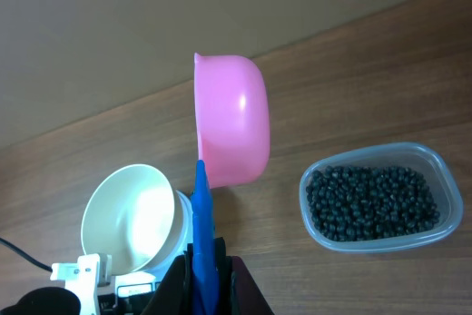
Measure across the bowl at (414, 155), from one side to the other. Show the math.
Real span ≈ 12.3 cm
Opposite edges: (371, 146), (389, 251)
Span in the image = √((389 - 371)² + (251 - 146)²) = 107 px
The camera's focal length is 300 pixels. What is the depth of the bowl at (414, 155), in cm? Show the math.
Depth = focal length · real span / span in the image = 300 · 12.3 / 107 = 34.5 cm
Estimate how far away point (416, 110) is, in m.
0.427
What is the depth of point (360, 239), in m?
0.333
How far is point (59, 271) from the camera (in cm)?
36.3
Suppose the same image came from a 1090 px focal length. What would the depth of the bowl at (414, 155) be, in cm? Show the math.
Depth = focal length · real span / span in the image = 1090 · 12.3 / 107 = 125.3 cm
